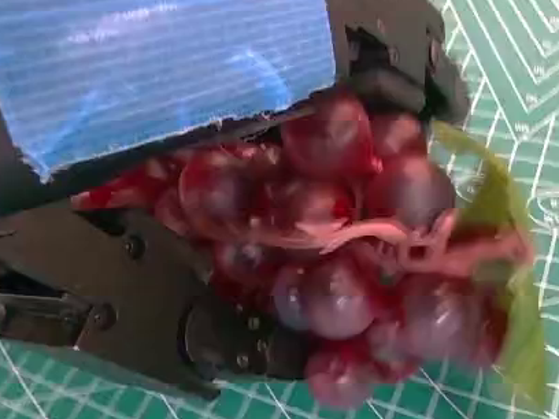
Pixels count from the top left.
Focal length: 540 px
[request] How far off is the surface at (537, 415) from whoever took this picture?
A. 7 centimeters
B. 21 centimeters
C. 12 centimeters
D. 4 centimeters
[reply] C
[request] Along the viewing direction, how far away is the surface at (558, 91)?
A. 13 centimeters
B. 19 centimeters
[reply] B
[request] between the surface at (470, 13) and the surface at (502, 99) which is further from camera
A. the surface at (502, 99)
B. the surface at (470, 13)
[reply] B
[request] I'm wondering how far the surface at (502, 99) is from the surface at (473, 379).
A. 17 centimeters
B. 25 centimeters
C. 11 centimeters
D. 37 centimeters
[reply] C
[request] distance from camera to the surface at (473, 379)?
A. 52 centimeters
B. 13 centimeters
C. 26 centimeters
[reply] B
